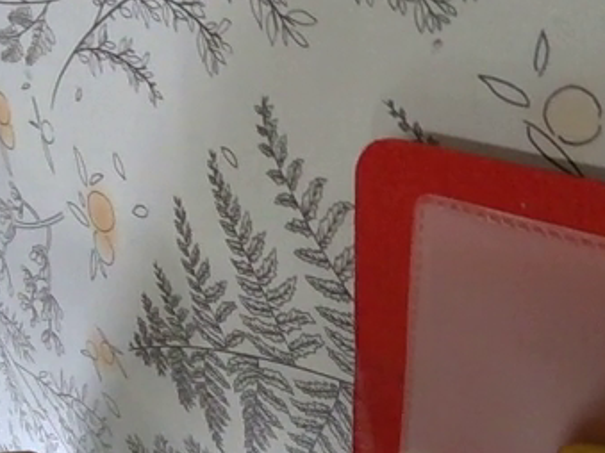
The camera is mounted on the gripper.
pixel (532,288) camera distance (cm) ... 9.2
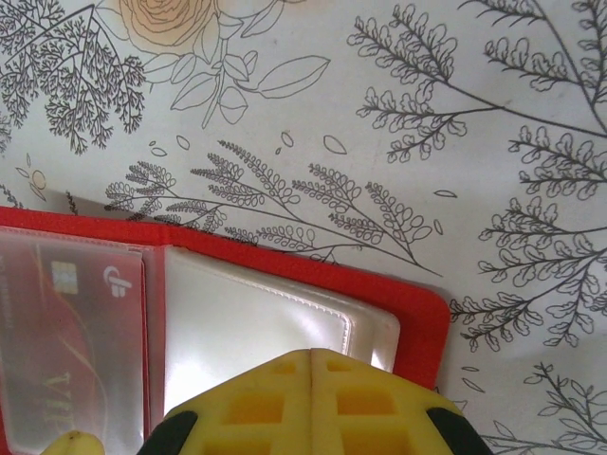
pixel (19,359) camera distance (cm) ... 13.1
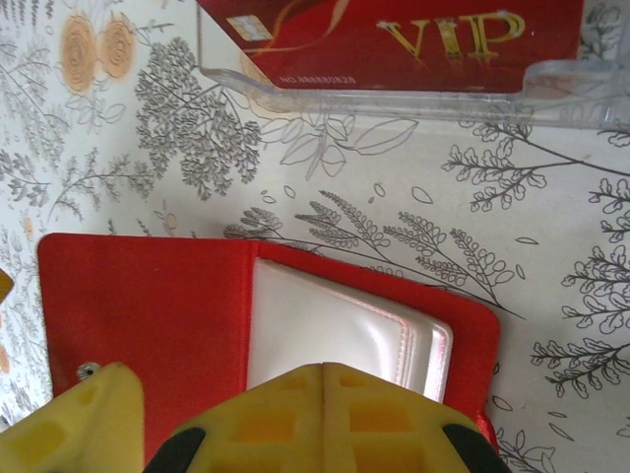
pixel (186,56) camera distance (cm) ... 15.8
